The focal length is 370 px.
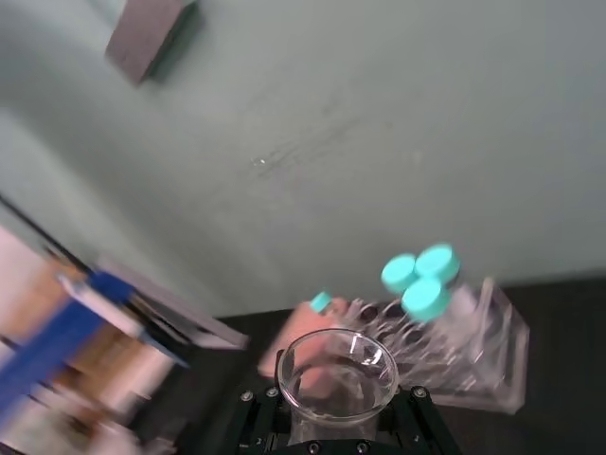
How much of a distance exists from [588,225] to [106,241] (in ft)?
5.52

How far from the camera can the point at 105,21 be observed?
78.9 cm

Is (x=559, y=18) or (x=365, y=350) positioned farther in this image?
(x=559, y=18)

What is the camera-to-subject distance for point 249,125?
80.7 centimetres

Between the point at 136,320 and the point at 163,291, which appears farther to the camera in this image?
the point at 163,291

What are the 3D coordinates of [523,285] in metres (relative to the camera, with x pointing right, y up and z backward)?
(0.214, -0.056, -0.359)

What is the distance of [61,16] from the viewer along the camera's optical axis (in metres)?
0.84

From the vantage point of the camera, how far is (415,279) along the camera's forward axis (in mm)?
311

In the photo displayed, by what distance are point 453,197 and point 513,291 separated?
40.4 centimetres

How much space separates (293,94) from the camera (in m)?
0.70

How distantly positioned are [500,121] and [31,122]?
133.6cm

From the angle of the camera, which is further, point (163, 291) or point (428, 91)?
point (163, 291)

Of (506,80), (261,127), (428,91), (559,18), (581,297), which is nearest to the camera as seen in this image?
(581,297)

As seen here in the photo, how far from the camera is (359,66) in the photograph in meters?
0.61

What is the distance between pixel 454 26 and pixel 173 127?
65.8cm

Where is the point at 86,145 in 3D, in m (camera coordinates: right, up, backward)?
(-0.659, 0.253, -1.131)

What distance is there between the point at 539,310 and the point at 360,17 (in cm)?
46.9

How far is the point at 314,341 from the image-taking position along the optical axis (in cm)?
15.2

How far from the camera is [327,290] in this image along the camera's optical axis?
1.20 m

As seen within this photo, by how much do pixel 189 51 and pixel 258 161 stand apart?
270 mm

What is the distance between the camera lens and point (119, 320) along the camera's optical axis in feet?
1.90

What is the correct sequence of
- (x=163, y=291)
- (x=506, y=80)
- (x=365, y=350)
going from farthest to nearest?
(x=163, y=291) > (x=506, y=80) > (x=365, y=350)

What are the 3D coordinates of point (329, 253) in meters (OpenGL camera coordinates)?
(0.075, -0.070, -1.042)
